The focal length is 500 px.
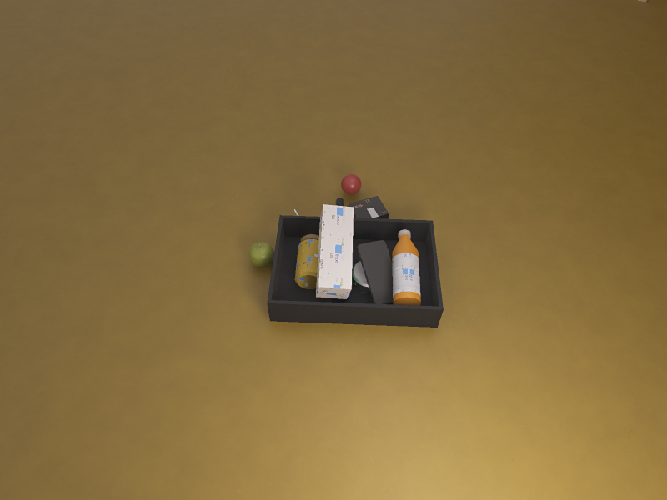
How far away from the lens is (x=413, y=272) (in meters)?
1.112

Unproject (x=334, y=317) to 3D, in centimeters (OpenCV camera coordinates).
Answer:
(0.3, 14.9, 110.4)

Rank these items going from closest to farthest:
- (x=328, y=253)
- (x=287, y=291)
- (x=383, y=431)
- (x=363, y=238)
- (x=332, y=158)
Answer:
(x=383, y=431), (x=328, y=253), (x=287, y=291), (x=363, y=238), (x=332, y=158)

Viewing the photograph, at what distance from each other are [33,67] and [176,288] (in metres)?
1.186

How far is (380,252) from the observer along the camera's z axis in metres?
1.173

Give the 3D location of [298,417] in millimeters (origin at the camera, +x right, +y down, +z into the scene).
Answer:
(-71, 335, 989)

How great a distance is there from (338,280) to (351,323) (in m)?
0.128

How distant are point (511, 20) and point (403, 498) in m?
1.900

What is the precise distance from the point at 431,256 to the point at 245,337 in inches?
18.61

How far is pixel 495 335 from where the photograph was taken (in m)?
1.111

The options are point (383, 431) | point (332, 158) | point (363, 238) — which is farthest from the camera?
point (332, 158)

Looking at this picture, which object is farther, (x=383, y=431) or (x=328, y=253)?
(x=328, y=253)

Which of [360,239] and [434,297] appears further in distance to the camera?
[360,239]

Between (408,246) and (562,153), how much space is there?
0.696 m

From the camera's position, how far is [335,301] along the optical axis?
1.160 meters

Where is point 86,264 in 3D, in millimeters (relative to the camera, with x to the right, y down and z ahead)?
(-611, 36, 1225)

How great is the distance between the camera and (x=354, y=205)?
4.336 feet

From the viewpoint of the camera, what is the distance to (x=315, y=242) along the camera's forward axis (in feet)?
3.885

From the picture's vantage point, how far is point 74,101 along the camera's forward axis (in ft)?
5.429

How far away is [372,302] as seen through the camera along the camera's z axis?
1.158 metres

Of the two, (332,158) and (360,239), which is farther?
(332,158)

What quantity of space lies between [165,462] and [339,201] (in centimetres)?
74.7

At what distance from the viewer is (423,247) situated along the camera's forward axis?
49.87 inches
